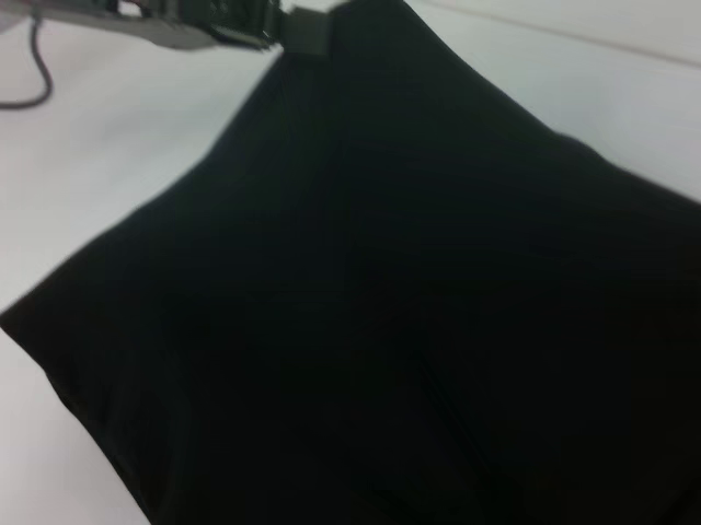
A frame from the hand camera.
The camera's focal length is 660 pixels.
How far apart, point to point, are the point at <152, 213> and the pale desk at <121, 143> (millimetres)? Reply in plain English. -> The point at <152, 213> and the pale desk at <121, 143> are 105 millimeters apart.
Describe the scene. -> A large piece of black fabric, possibly a garment, lies across a plain white surface and fills most of the view. Part of a gripper or similar mechanical device reaches in at the top left, near the fabric's upper edge, with a dark cable at the far left.
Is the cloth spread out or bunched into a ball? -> The cloth is mostly spread out over the surface.
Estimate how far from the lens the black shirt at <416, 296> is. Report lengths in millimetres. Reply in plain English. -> As far as I can tell, the black shirt at <416, 296> is 281 millimeters from the camera.
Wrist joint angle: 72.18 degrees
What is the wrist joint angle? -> The wrist joint angle is 72.18 degrees.
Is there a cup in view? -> No, there isn't one.
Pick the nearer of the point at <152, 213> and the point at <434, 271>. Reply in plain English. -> Checking the point at <152, 213> against the point at <434, 271>, the one with less depth is the point at <434, 271>.
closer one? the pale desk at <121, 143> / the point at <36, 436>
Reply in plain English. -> Between the pale desk at <121, 143> and the point at <36, 436>, the lens is nearest to the point at <36, 436>.
